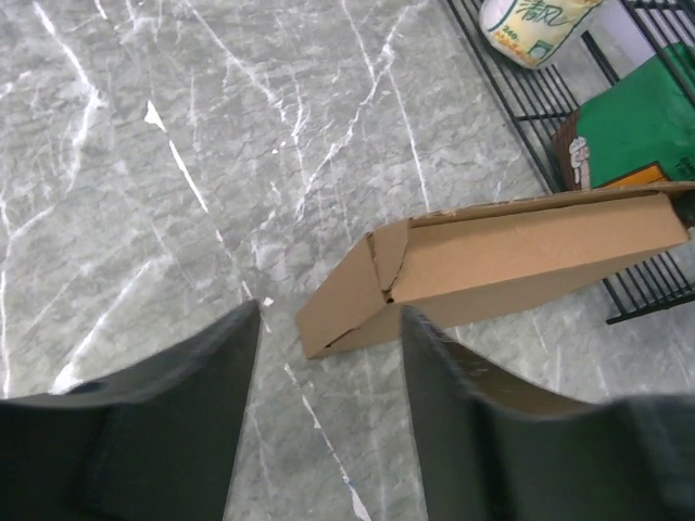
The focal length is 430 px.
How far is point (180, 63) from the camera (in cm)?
33.3
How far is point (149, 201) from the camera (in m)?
0.284
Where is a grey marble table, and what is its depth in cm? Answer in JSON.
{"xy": [164, 163], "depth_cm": 29.7}
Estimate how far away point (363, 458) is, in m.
0.266
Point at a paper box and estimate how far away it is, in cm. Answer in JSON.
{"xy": [521, 262], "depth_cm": 18.9}
